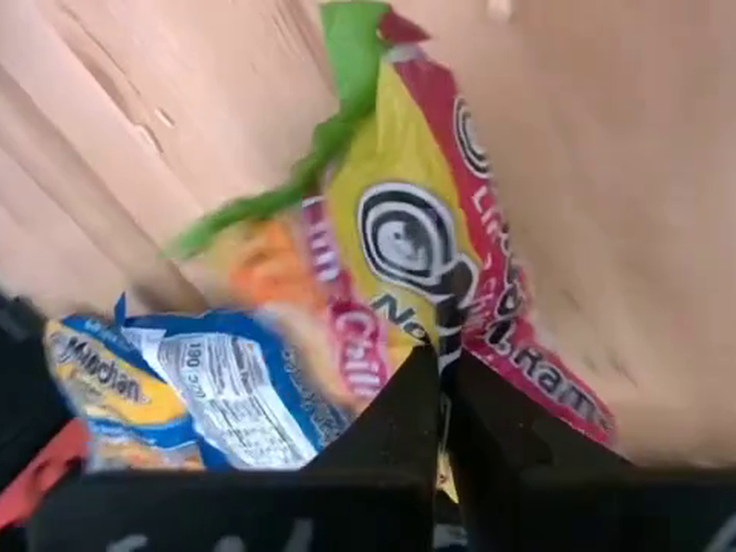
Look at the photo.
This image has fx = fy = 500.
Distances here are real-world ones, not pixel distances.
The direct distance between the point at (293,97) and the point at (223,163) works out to 4.5 cm.
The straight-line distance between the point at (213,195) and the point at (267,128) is 4.6 cm.
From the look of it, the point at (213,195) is 20.3 cm from the camera.
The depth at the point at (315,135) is 16.1 cm.
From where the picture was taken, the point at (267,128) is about 17.1 cm away.
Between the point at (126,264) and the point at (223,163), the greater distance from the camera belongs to the point at (126,264).
